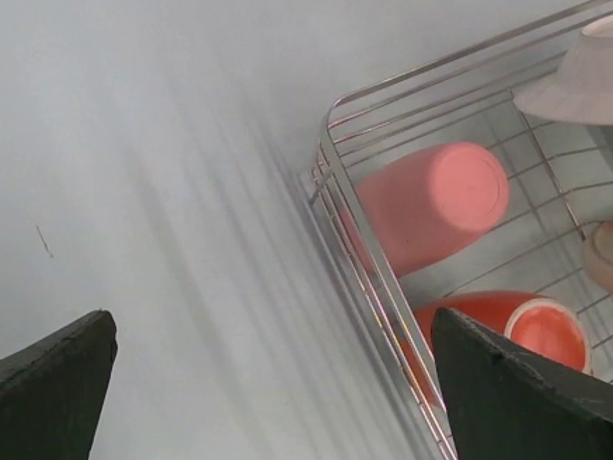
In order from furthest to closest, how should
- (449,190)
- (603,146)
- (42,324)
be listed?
(603,146) > (42,324) > (449,190)

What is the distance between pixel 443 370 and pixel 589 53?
339mm

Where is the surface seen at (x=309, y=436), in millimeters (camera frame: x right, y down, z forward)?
(2, 147, 383)

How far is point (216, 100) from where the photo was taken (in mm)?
422

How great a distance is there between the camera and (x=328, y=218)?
419 mm

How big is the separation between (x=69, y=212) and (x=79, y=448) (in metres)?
0.287

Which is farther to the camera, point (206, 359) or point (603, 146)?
point (603, 146)

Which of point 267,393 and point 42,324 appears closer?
point 42,324

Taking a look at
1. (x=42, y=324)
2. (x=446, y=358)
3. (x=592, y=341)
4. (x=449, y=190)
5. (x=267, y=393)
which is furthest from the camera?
(x=592, y=341)

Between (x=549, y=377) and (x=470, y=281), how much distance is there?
1.177 feet

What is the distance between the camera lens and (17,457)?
90 millimetres

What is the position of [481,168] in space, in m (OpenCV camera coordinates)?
(0.099, -0.034, 0.319)

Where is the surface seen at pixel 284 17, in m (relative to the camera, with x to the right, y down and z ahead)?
(-0.019, -0.173, 0.454)

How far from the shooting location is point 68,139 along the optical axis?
1.263 feet

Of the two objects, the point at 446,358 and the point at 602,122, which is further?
the point at 602,122

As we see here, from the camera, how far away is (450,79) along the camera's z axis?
48.1cm

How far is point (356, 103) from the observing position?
45.5 centimetres

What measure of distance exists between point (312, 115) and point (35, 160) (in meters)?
0.209

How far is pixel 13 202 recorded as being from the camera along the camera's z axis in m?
0.365

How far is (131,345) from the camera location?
0.365m

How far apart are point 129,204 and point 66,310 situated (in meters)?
0.086

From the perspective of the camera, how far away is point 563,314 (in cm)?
32.4

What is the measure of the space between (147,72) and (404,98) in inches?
8.20
